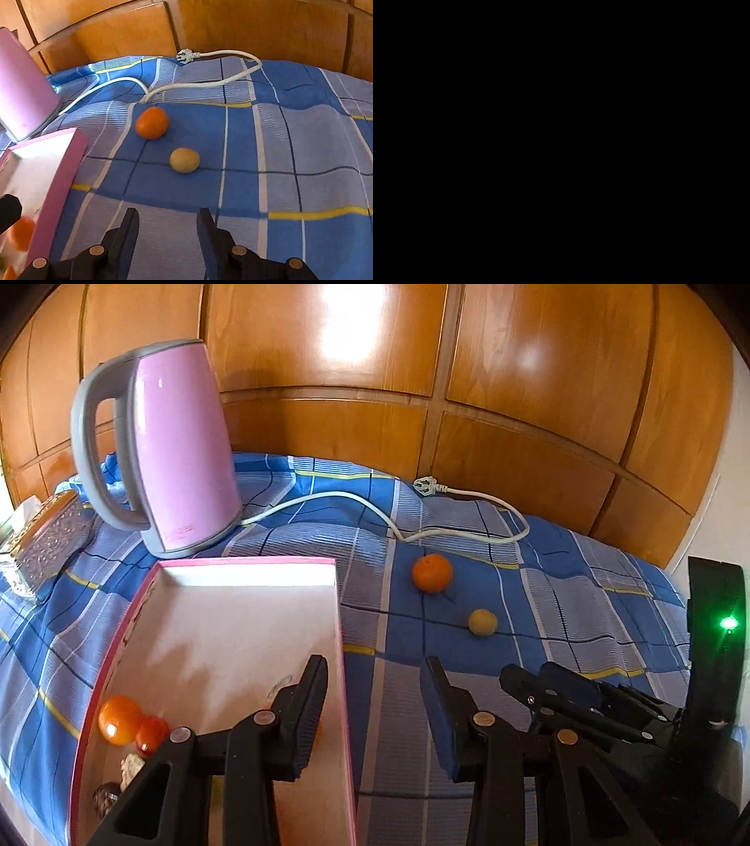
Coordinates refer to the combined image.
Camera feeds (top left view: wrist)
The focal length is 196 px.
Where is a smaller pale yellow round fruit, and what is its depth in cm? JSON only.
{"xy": [184, 160], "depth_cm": 19.1}
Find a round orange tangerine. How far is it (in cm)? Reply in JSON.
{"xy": [152, 122], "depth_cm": 22.6}
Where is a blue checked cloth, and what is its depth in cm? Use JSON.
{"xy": [315, 161], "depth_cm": 16.6}
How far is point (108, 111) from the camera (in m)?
0.283
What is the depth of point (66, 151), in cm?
20.9
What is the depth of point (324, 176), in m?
0.153
